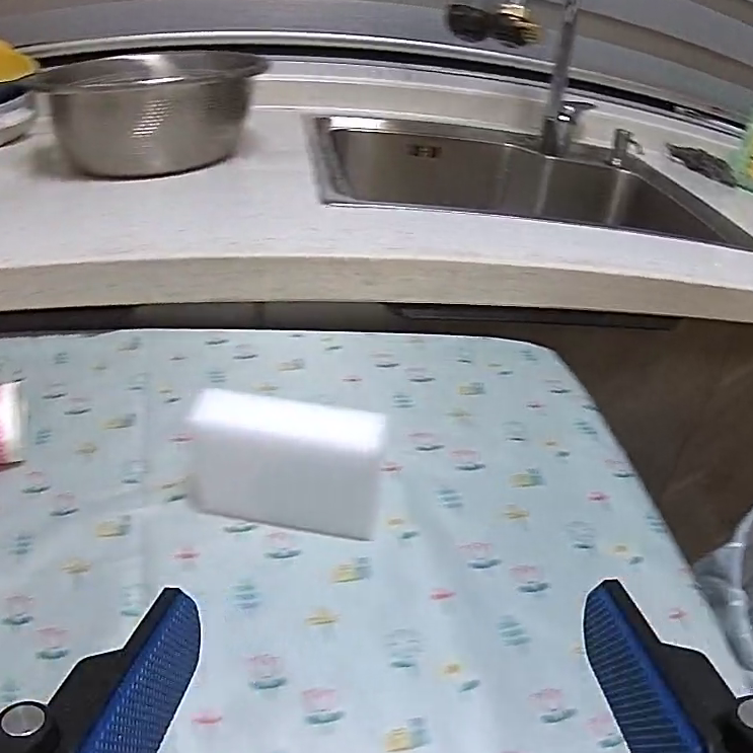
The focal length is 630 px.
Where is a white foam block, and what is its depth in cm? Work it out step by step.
Position in the image: (290, 474)
Edge pixels: (188, 448), (380, 479)
Size in the image = √((380 - 188)² + (479 - 448)²) = 194 px
Real size ≈ 10.1 cm
Depth = focal length · real size / size in the image = 630 · 10.1 / 194 = 32.8 cm
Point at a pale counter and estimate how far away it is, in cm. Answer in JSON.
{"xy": [183, 241], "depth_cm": 46.7}
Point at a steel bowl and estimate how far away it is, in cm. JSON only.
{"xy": [153, 109], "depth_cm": 53.3}
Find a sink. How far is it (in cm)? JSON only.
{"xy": [538, 180], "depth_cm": 92.7}
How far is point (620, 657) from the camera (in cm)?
9.4
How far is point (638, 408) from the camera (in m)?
0.656
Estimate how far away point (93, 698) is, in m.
0.076
